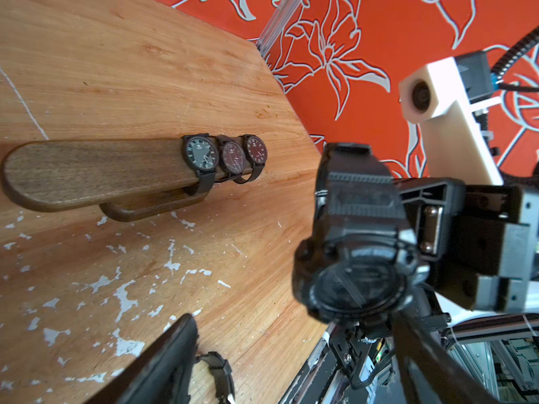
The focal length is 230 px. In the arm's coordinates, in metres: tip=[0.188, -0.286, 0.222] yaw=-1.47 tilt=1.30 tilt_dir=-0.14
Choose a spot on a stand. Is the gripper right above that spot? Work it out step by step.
Stand: pixel (88, 170)
Spot straight below the gripper: (149, 374)
Error right in the image ≈ -0.115 m
Error up in the image ≈ 0.110 m
Image right, in the arm's axes = (cos(yaw), sin(yaw)) = (cos(-1.47), sin(-1.47)) = (0.101, -0.995)
Image up, in the arm's axes = (-sin(yaw), cos(yaw)) = (0.995, 0.101)
Move = error right · image right + error up · image up = -0.115 · (0.101, -0.995) + 0.110 · (0.995, 0.101) = (0.098, 0.126) m
New position = tip + move = (0.188, -0.286) + (0.098, 0.126) = (0.286, -0.160) m
Distance to move = √(0.098² + 0.126²) = 0.160 m
Lined up (within 0.02 m)? 0.160 ≥ 0.02, so no
